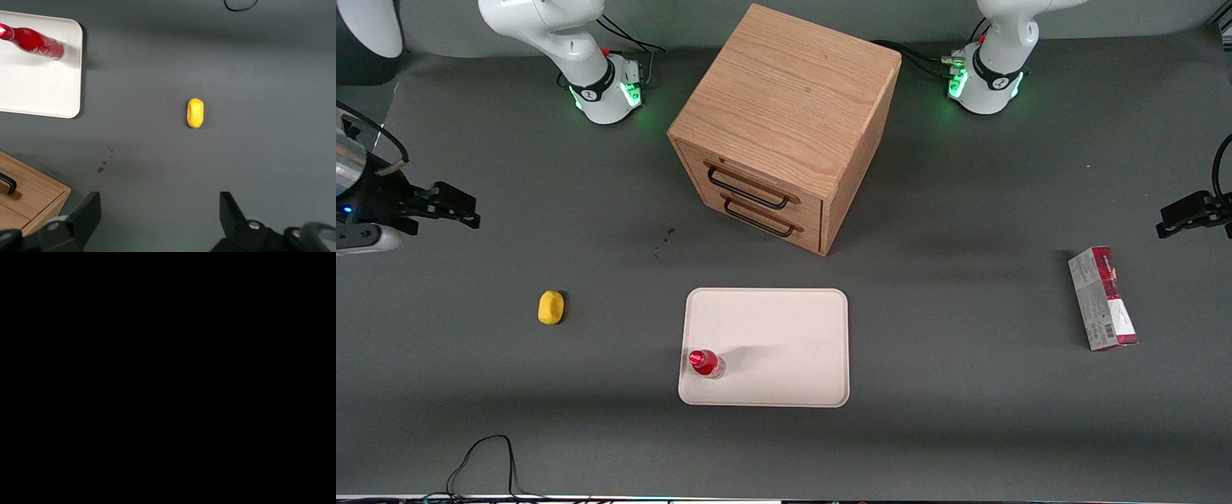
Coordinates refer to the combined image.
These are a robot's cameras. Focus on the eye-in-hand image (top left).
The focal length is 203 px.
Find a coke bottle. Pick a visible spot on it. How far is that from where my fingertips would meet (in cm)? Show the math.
Where the fingertips would meet: at (157, 195), depth ≈ 15.5 cm
Coke bottle: at (37, 43), depth ≈ 44.6 cm
Ahead = object depth − fingertip depth = 44.6 − 15.5 = 29.1 cm
Right of the fingertips ≈ -28.7 cm
Down from the fingertips ≈ -23.7 cm
Total distance = √(ahead² + right² + down²) = √(29.1² + (-28.7)² + (-23.7)²) = 47.2 cm
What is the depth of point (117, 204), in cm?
63.6
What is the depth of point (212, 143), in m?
0.608
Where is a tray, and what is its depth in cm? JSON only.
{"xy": [37, 89], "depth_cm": 56.9}
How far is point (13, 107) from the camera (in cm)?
57.5
